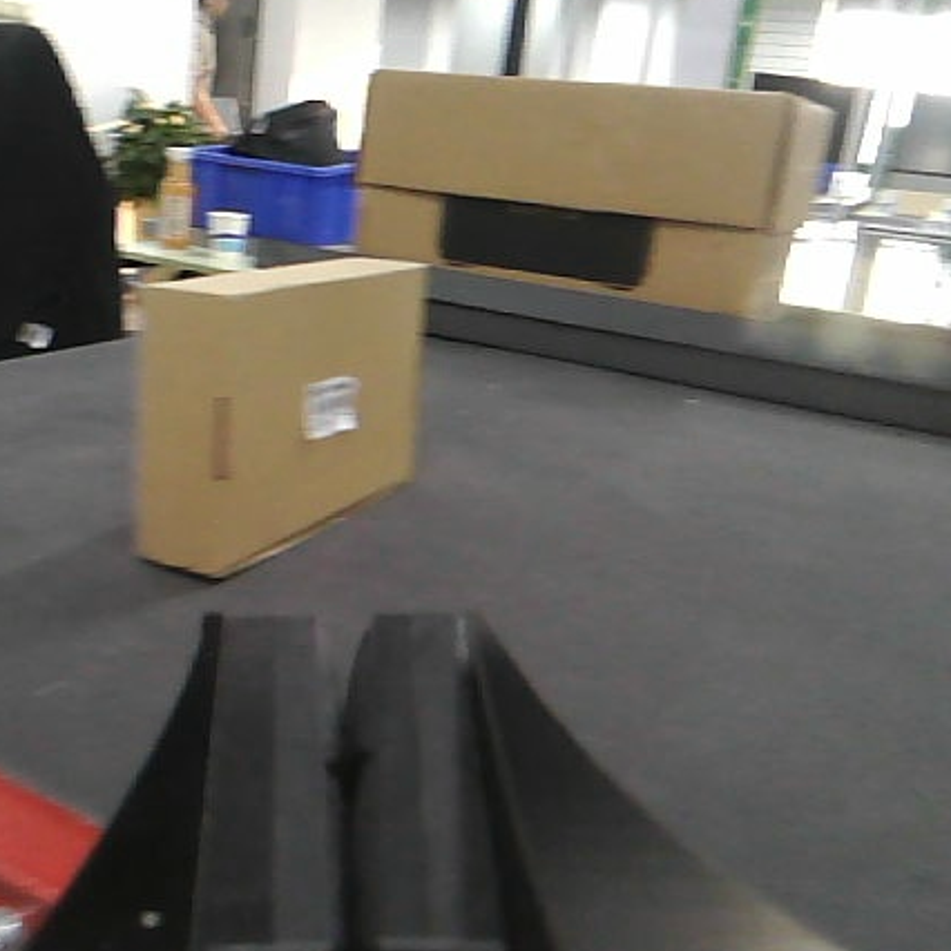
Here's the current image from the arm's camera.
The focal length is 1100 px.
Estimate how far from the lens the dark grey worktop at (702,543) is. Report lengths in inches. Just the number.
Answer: 26.7
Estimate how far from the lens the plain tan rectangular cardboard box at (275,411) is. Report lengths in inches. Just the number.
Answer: 22.2
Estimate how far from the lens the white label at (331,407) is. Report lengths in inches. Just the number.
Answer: 24.0
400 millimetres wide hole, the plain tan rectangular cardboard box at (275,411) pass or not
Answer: yep
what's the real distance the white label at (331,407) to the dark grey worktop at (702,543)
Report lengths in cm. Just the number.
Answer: 24.9
